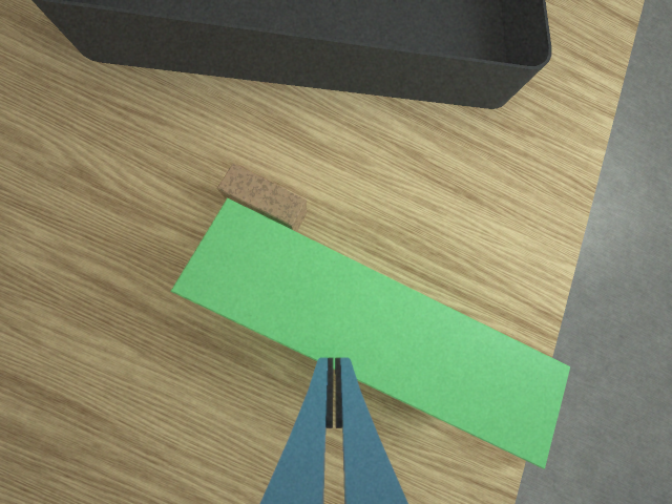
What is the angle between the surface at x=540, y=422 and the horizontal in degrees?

0°.

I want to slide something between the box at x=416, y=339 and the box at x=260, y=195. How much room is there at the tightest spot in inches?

0.4 inches.

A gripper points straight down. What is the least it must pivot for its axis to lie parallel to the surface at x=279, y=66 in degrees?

0°.

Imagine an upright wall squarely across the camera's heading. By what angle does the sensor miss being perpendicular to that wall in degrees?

12°.

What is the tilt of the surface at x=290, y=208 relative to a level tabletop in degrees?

0°.

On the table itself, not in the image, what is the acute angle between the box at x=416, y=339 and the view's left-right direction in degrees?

25°.

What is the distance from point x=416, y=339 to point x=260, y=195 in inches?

5.2 inches.

